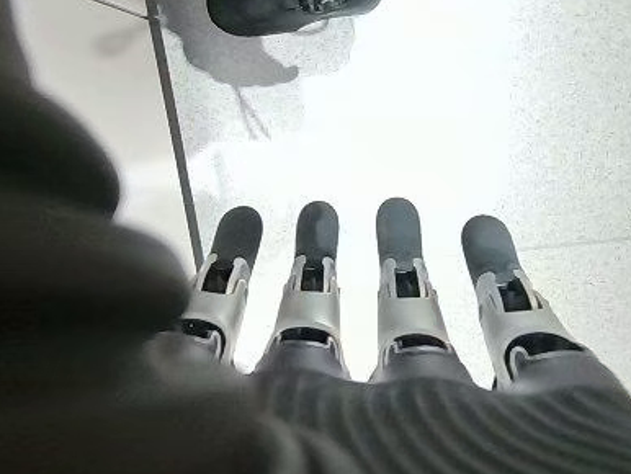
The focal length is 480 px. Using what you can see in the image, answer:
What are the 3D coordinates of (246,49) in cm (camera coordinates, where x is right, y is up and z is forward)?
(-6.9, 18.6, 47.7)

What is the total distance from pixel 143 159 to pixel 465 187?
31.6 centimetres

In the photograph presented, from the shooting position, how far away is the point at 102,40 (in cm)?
32.8

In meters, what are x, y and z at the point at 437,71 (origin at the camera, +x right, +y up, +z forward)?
(0.119, 0.163, 0.476)

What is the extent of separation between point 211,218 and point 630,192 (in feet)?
1.42

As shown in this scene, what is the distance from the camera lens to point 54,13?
0.28 m

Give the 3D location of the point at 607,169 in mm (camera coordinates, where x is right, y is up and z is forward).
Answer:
(295, 69, 496)

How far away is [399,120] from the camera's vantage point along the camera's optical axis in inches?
19.28

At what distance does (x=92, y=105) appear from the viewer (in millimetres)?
310

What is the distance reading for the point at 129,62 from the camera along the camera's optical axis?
371 millimetres

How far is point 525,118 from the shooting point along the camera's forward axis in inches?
19.11

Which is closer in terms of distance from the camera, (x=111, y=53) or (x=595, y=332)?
(x=111, y=53)

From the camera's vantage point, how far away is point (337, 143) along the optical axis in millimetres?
498

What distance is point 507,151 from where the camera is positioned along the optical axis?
495 mm

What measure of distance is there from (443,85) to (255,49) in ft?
0.62

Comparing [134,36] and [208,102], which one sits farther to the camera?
[208,102]

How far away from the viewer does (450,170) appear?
0.50m

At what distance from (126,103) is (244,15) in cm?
15.3

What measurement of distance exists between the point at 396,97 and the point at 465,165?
100 mm

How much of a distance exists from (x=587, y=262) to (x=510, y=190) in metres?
0.12
